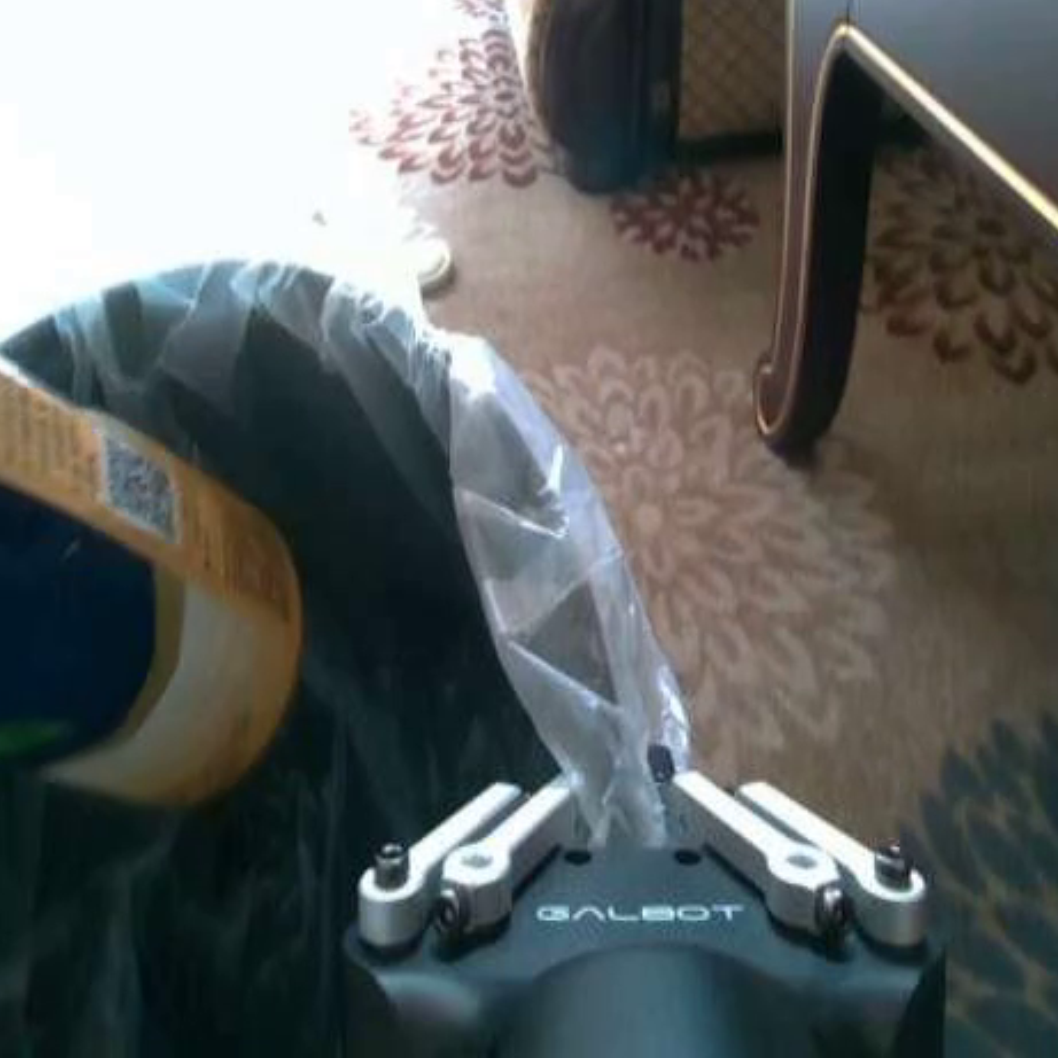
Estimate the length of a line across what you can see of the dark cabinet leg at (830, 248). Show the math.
True size ≈ 6.6 cm
Endpoints: (783, 242), (863, 253)
Apparent size = √((863 - 783)² + (253 - 242)²) = 81 px
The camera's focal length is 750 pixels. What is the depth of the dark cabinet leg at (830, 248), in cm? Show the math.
Depth = focal length · true size / apparent size = 750 · 6.6 / 81 = 61.1 cm
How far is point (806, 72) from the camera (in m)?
0.597
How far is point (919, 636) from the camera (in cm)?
61.3
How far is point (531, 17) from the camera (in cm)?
101.9
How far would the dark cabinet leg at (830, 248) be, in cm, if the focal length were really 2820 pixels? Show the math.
Depth = focal length · true size / apparent size = 2820 · 6.6 / 81 = 229.8 cm
